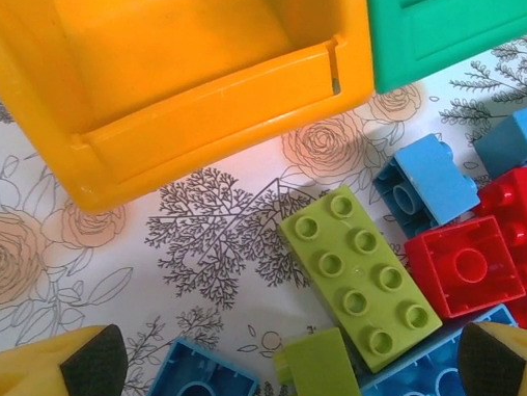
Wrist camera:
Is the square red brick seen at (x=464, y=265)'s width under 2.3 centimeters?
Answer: nope
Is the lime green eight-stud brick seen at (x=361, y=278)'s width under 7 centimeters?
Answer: yep
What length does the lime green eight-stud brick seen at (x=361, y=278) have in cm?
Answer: 6.3 centimeters
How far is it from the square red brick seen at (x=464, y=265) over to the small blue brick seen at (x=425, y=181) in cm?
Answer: 3.5 centimeters
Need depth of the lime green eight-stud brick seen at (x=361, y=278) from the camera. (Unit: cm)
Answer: 14.9 centimeters
